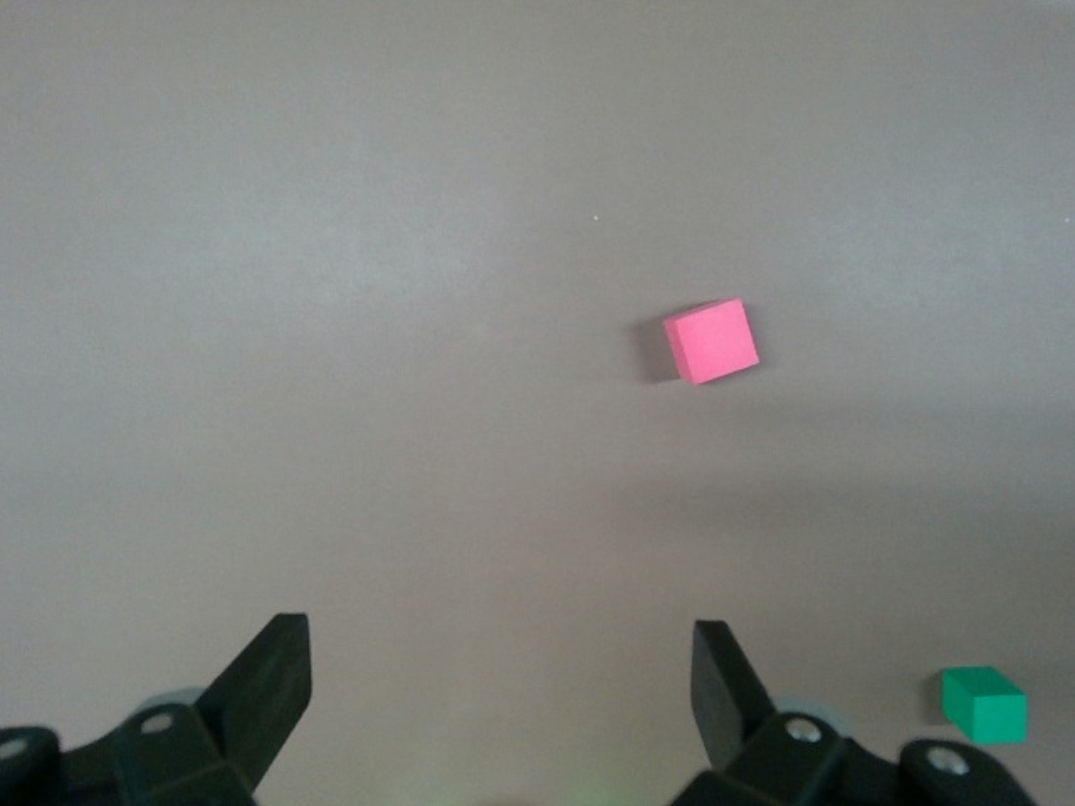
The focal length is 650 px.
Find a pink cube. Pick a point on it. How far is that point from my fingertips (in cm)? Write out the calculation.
Where the fingertips would meet: pixel (501, 656), depth ≈ 16.4 cm
Pink cube: pixel (711, 340), depth ≈ 56.3 cm
Forward = object depth - fingertip depth = 56.3 - 16.4 = 39.9 cm
Right of the fingertips ≈ 15.6 cm
Down from the fingertips ≈ -12.3 cm
Total distance = √(forward² + right² + down²) = √(39.9² + 15.6² + (-12.3)²) = 44.6 cm
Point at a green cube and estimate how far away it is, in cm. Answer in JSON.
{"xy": [983, 701], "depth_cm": 61.4}
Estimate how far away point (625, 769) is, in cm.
68.8
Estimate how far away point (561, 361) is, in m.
0.627
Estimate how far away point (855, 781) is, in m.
0.100
